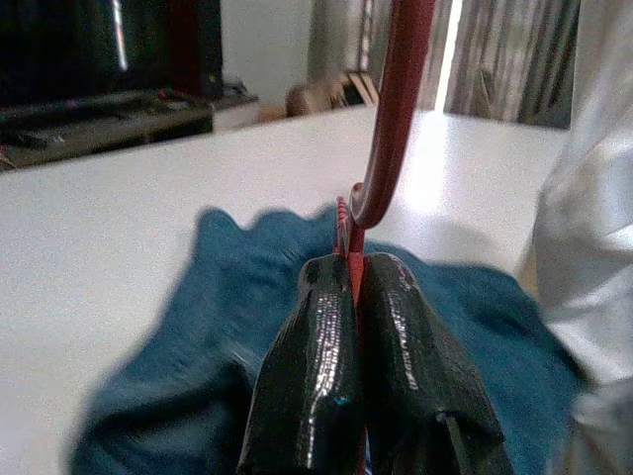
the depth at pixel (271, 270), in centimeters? 29.3 cm
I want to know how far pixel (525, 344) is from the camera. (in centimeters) 26.2 cm
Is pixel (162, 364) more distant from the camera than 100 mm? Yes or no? Yes
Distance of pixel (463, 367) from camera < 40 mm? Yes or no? No
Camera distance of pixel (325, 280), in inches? 3.1 in
